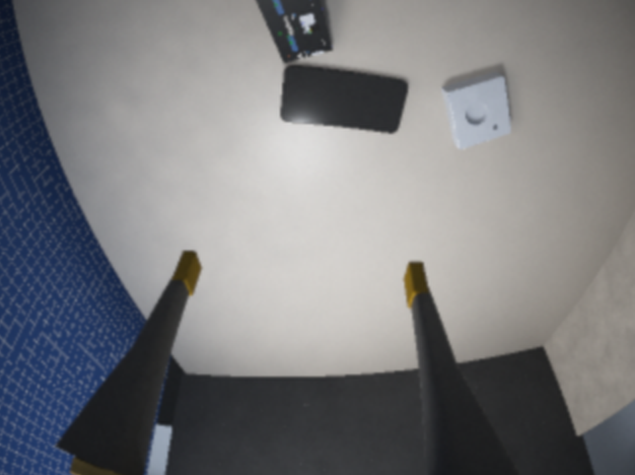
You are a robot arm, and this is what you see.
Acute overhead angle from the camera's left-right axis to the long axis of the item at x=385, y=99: 7 degrees
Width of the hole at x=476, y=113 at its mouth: 1.3 in
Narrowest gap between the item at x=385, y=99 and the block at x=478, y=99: 1.7 in
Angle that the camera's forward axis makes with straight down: 42 degrees
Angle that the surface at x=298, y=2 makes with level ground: 29 degrees
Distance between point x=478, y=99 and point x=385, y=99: 4.5 in
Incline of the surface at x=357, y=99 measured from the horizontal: 0 degrees
